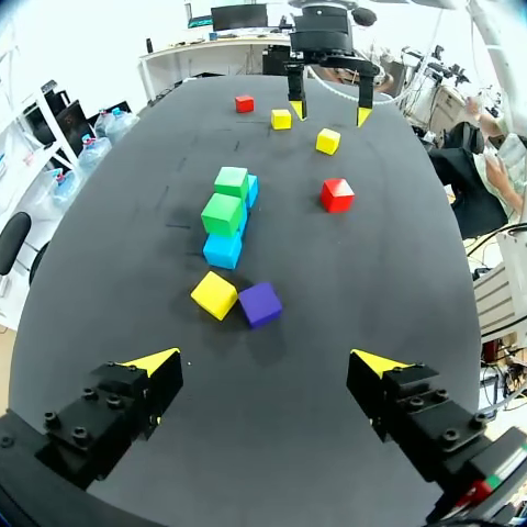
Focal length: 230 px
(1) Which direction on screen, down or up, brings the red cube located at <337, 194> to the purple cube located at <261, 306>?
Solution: down
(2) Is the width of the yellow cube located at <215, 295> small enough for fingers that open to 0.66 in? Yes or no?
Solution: no
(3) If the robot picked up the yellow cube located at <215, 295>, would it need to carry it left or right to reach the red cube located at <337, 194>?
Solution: right
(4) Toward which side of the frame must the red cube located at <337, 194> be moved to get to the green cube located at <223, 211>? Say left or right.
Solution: left
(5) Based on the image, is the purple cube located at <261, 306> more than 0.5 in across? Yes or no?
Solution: yes
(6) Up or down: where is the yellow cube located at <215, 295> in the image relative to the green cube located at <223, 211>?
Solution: down
